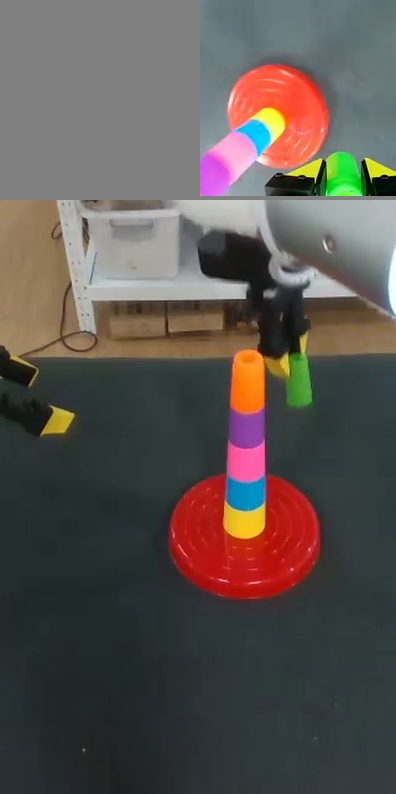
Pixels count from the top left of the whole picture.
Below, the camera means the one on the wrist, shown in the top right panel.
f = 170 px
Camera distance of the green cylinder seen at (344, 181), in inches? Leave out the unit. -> 4.2
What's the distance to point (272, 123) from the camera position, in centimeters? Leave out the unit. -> 23.3
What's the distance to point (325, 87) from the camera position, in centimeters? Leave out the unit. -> 25.5
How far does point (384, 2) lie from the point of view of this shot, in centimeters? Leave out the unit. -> 20.3
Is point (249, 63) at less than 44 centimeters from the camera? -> Yep.
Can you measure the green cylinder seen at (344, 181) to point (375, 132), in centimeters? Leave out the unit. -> 17.0
